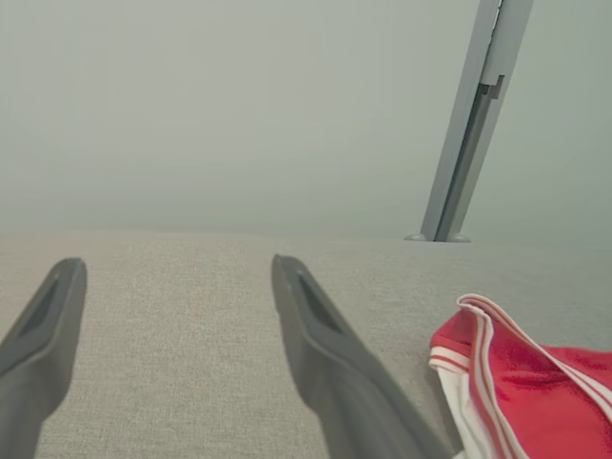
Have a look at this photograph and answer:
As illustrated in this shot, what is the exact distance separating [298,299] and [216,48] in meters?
0.65

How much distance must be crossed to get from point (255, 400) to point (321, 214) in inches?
21.29

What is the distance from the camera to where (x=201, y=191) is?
0.75m

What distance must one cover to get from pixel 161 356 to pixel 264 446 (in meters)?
0.09

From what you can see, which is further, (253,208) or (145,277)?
(253,208)

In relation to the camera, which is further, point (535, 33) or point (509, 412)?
point (535, 33)

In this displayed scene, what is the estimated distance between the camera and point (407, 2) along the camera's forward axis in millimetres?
698

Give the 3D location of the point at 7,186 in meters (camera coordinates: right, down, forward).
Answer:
(-0.481, -0.073, 0.671)

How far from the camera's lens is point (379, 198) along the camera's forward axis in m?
0.82

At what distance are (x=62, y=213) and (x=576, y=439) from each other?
0.71 m

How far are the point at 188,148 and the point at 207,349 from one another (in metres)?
0.46

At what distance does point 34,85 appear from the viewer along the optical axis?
621mm

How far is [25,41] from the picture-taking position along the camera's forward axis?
0.59 metres

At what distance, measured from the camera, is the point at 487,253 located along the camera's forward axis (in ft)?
1.71

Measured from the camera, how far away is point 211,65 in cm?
67.0

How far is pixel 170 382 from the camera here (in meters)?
0.29

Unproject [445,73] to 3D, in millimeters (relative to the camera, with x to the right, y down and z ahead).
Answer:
(201, -230, 753)

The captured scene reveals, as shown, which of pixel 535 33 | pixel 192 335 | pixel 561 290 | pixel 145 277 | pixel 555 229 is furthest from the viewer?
pixel 555 229

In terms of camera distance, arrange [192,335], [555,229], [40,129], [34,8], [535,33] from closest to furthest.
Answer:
[192,335] < [34,8] < [40,129] < [535,33] < [555,229]

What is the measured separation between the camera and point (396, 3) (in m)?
0.69

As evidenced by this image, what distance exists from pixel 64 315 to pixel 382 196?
0.76m

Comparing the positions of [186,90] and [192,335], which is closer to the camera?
[192,335]

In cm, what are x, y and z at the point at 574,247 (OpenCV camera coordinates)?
(45.3, 3.1, 92.4)
